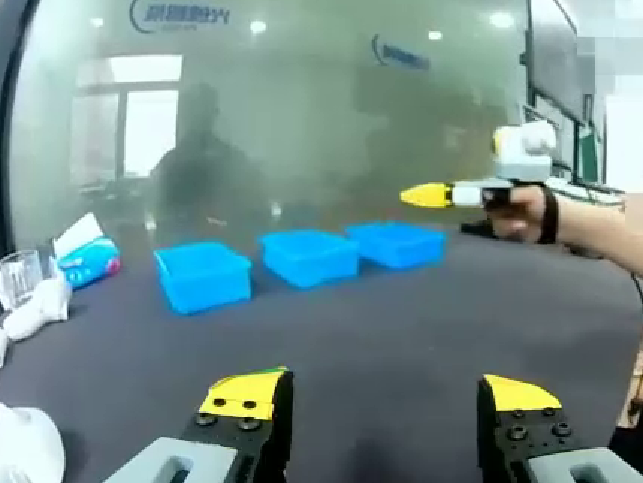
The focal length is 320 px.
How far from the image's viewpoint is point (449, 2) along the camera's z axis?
2.705ft

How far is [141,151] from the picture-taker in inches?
21.92

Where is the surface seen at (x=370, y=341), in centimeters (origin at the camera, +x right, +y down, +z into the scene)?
(4.8, 10.3, 31.4)

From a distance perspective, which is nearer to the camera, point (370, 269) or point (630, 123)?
point (370, 269)

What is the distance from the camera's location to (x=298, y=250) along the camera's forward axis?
1.948 ft

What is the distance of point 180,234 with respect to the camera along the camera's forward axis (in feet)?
2.091

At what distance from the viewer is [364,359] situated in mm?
282

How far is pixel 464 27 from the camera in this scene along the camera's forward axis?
88.4cm

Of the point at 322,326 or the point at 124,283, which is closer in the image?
the point at 322,326

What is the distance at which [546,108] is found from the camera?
81.8 cm

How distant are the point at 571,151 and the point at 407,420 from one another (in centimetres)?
159.0

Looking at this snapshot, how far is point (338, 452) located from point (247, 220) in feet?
1.935

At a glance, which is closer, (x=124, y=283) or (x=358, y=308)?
(x=358, y=308)

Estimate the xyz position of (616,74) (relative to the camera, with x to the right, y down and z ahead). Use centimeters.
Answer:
(181.8, -114.1, 114.9)

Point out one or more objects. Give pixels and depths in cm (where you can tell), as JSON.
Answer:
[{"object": "dark table", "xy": [410, 331], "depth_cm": 33.0}, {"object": "tissue pack", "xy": [88, 260]}, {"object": "clear cup", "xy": [17, 280]}]

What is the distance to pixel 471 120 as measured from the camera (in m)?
0.999

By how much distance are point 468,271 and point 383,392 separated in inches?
14.15

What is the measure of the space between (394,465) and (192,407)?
15.9 cm
